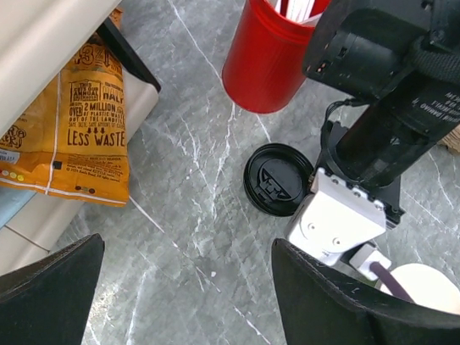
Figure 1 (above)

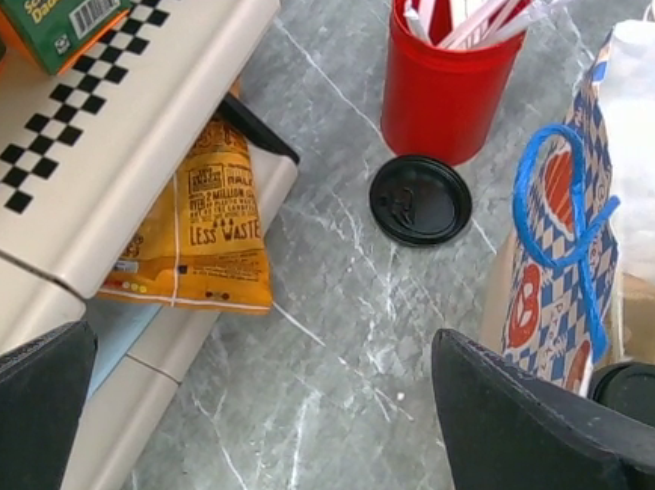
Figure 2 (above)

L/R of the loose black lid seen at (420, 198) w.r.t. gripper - Right
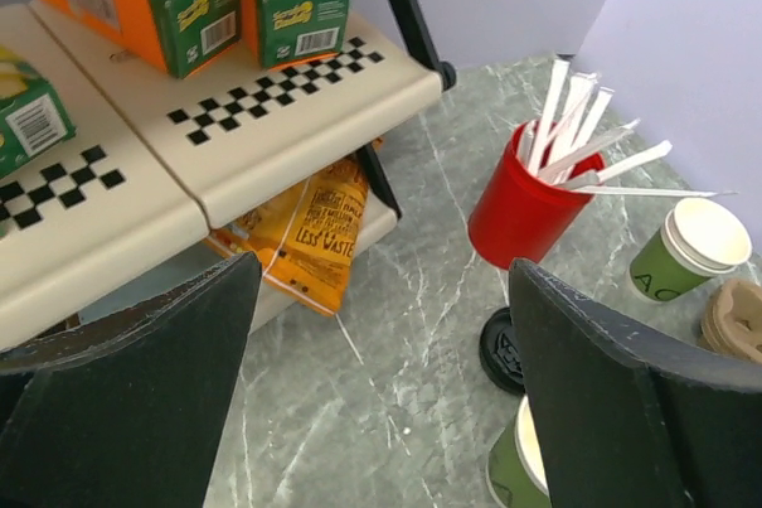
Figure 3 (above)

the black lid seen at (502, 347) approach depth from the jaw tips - 5.5 inches
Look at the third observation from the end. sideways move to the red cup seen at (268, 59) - 3.1 inches right
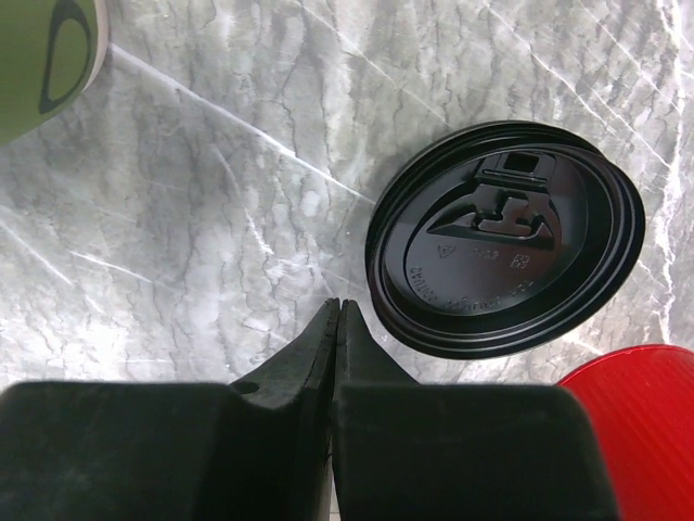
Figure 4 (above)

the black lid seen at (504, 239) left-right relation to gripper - Right
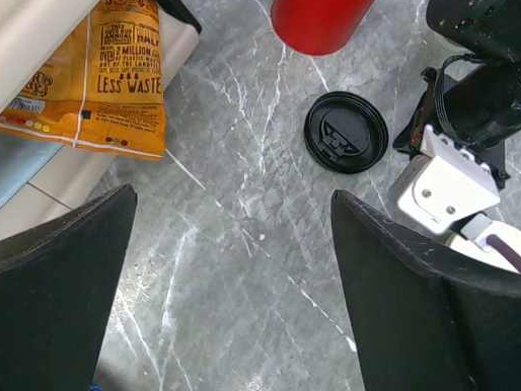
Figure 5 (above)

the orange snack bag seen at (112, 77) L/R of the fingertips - Left
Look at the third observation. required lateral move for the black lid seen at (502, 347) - Right
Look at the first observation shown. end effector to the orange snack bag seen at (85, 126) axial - 8.1 inches
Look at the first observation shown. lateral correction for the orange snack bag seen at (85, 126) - Left
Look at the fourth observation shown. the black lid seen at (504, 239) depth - 6.1 inches
